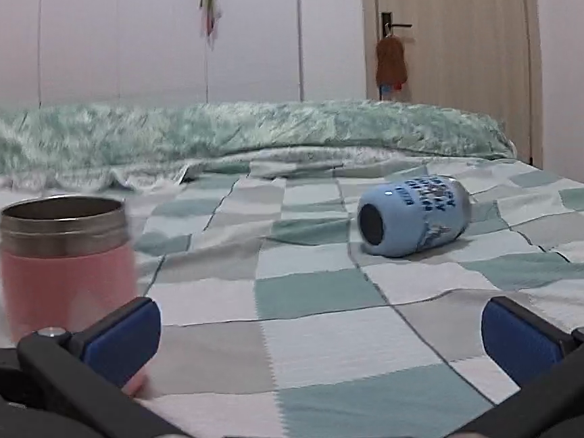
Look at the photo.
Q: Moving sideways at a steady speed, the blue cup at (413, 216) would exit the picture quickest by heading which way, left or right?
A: right
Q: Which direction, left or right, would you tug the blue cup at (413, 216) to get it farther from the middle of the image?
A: right
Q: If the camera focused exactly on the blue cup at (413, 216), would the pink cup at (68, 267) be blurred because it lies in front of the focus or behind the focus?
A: in front of the focus
